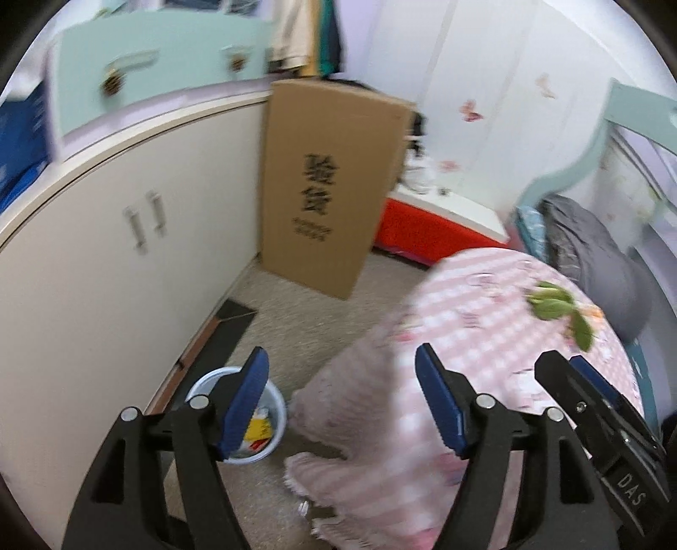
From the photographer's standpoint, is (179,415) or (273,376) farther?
(273,376)

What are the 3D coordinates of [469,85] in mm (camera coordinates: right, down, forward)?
(654, -1004, 920)

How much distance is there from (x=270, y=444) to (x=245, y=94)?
3.366 ft

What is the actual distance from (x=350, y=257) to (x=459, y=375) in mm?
922

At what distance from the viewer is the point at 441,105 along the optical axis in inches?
41.27

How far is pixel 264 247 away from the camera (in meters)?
1.085

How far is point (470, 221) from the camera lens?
114.8 cm

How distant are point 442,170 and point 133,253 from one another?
1.462 metres

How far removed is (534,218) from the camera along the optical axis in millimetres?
1132

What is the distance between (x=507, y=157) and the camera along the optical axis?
43.42 inches

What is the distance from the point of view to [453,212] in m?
1.150

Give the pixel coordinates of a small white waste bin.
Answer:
(275, 419)

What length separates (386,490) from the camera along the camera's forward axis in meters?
0.135

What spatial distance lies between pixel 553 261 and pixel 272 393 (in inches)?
49.52

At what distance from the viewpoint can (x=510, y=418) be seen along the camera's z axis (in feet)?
0.197

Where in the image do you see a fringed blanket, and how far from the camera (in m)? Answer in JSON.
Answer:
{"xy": [351, 381], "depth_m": 0.294}

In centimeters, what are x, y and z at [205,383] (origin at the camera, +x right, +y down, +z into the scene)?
(-33.9, 25.3, 55.5)

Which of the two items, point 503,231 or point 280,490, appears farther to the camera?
point 503,231

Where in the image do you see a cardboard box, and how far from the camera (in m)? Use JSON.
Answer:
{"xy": [326, 191], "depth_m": 0.831}

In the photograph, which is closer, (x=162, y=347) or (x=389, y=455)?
(x=389, y=455)

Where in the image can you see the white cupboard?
[106, 262]
